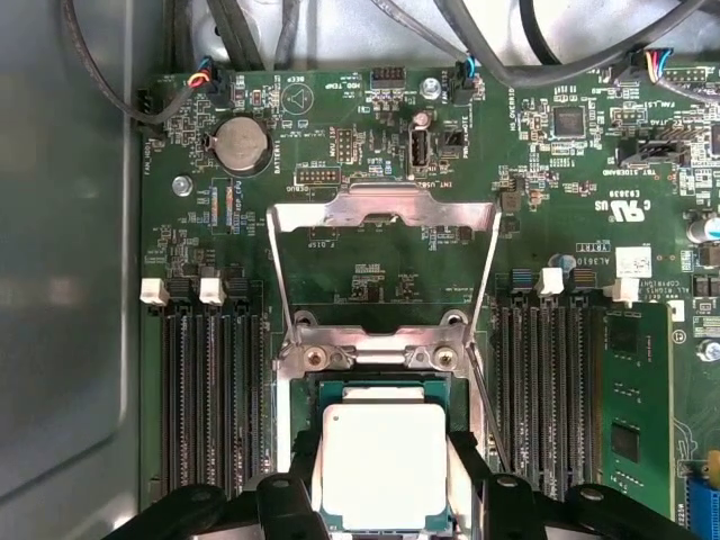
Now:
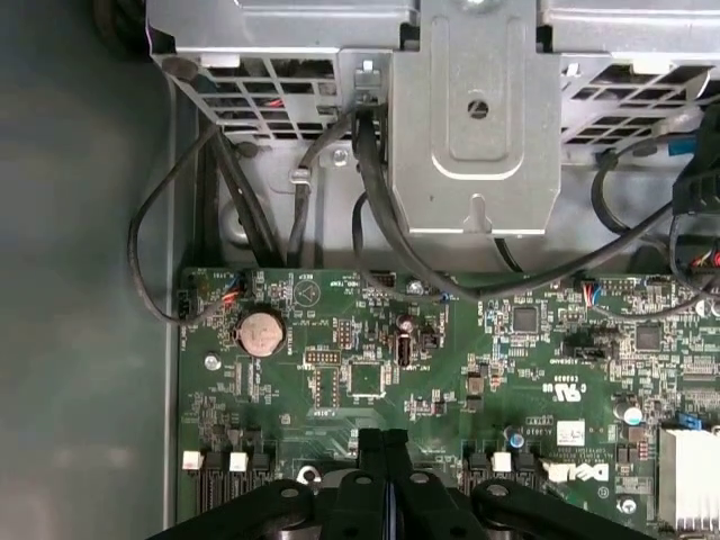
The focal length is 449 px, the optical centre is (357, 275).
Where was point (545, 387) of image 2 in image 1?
[598, 205]
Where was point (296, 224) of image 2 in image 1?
[284, 30]
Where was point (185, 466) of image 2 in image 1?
[143, 297]
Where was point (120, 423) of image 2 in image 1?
[49, 205]
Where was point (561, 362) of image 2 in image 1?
[618, 174]
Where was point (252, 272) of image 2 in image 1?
[230, 77]
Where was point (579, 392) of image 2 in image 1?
[642, 210]
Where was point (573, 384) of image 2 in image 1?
[633, 200]
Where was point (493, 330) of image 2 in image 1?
[529, 135]
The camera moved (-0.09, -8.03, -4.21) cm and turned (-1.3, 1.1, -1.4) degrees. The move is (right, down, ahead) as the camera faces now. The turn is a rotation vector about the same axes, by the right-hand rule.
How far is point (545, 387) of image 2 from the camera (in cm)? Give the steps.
In image 1: (598, 205)
Lens distortion: small
Corrected for the turn = (598, 205) rotated by (1.3, -1.1, 1.4) degrees = (590, 201)
Parallax in y = 201 − 387 = -186 px
Pixels from centre = 201 − 275 = -74 px
Depth = (focal length × move down − pixels from centre × move ahead) ÷ parallax = (449 × (-8.03) − (-74) × (-4.21)) ÷ (-186) = (-3605.47 − 311.54) ÷ (-186) = -3917.01 ÷ (-186) = 21.1 cm
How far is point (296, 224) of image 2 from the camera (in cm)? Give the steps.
In image 1: (284, 30)
Lens distortion: small
Corrected for the turn = (284, 30) rotated by (1.3, -1.1, 1.4) degrees = (280, 14)
Parallax in y = 14 − 224 = -210 px
Pixels from centre = 14 − 275 = -261 px
Depth = (focal length × move down − pixels from centre × move ahead) ÷ parallax = (449 × (-8.03) − (-261) × (-4.21)) ÷ (-210) = (-3605.47 − 1098.81) ÷ (-210) = -4704.28 ÷ (-210) = 22.4 cm
